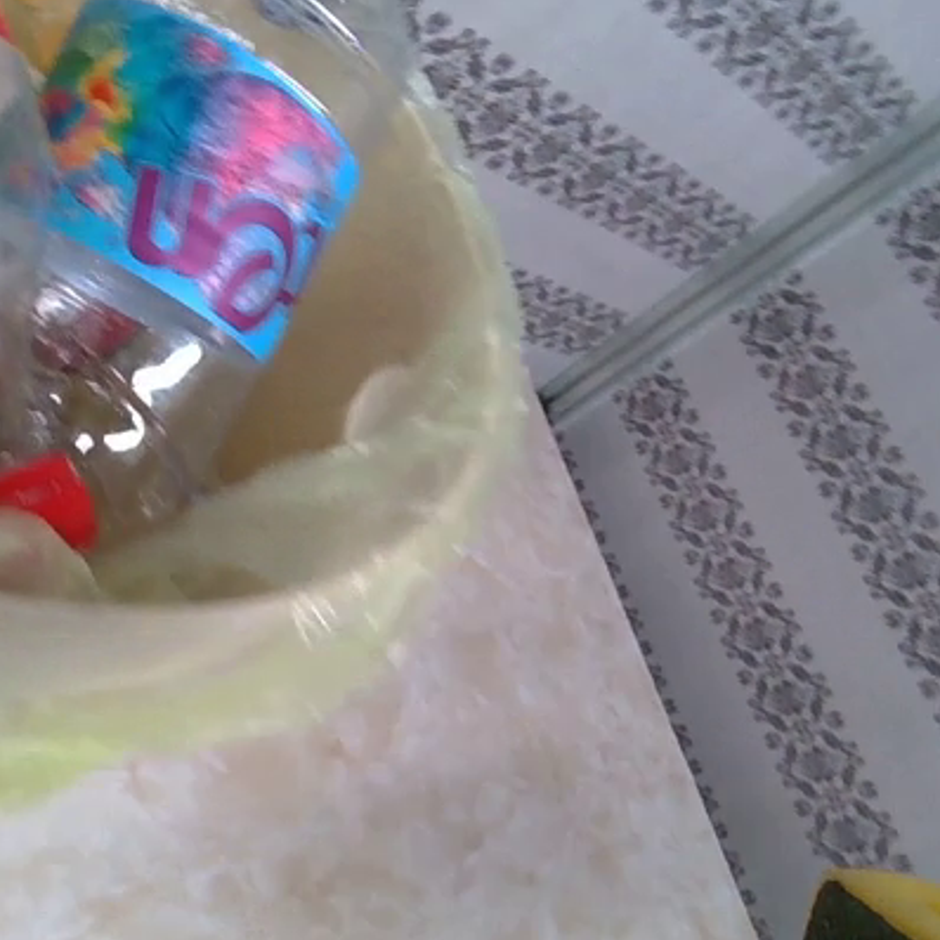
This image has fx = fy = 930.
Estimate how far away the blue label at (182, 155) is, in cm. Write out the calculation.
Real size ~ 6.4 cm
Edges: (50, 66), (320, 248)
Apparent size = sqrt((320 - 50)**2 + (248 - 66)**2) = 326 px
Depth = focal length * real size / apparent size = 930 * 6.4 / 326 = 18.3 cm
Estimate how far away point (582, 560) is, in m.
0.826
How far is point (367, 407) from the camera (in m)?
0.247
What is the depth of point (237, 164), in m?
0.179
